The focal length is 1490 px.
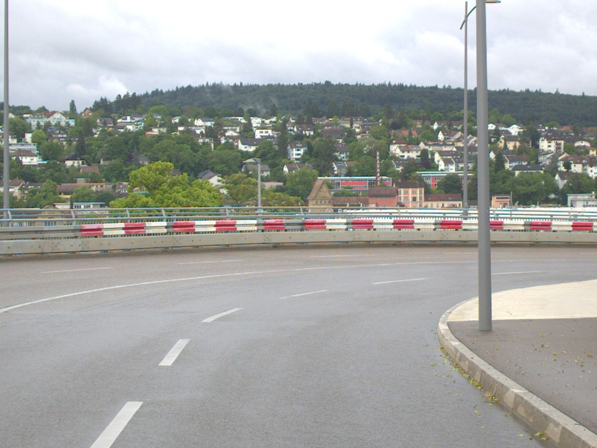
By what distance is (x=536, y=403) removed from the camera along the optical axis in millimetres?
11447

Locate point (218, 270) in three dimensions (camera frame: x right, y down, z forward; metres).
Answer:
(-1.89, 1.09, 35.02)

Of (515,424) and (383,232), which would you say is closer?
(515,424)

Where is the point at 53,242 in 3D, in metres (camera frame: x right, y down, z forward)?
(-6.34, 0.48, 38.39)

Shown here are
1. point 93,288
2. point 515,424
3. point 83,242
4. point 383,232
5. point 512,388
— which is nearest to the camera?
point 515,424

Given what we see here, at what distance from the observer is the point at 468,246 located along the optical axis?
51.3 metres

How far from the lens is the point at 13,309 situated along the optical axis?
2206 cm

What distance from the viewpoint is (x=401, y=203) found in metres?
50.2

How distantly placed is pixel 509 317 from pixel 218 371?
7.99 m

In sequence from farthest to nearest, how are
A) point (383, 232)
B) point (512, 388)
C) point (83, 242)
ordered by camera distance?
point (383, 232) → point (83, 242) → point (512, 388)

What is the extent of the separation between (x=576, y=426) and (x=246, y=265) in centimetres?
2757

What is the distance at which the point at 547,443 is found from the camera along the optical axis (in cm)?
1040

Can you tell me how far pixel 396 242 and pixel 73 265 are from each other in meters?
17.4

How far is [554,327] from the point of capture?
63.9 feet

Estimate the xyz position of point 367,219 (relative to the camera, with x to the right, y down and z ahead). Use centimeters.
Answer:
(228, -16, 4904)

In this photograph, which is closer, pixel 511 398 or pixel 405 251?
pixel 511 398

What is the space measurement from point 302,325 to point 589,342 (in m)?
5.22

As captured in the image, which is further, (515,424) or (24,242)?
(24,242)

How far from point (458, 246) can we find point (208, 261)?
14247mm

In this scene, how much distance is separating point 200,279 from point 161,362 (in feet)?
52.5

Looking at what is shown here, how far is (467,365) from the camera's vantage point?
51.7 feet

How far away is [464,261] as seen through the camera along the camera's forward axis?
43122 millimetres

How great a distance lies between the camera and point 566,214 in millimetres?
57664
